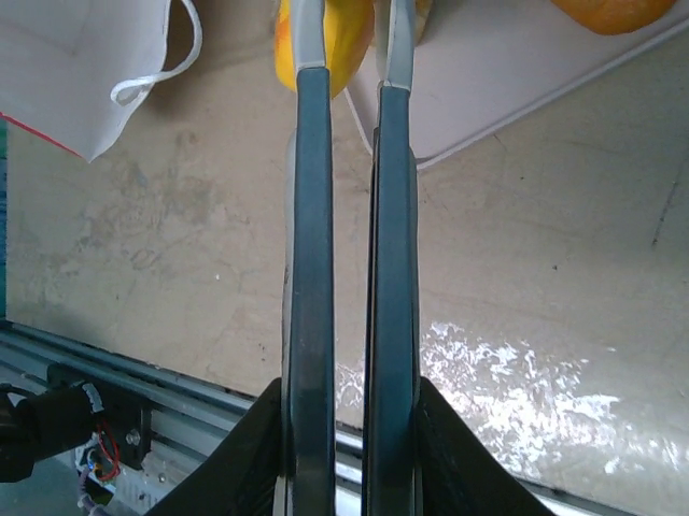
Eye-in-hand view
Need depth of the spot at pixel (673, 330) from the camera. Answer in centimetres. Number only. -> 19.1
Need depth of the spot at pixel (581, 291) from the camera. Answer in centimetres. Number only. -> 21.1
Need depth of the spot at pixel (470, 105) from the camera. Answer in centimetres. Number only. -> 23.7
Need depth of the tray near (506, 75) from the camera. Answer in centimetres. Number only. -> 22.7
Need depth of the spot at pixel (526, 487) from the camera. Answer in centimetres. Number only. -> 22.6
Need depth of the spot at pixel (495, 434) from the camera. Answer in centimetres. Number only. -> 23.5
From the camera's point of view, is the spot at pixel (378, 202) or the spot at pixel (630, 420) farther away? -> spot at pixel (630, 420)
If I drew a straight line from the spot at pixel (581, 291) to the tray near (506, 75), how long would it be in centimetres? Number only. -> 12.1
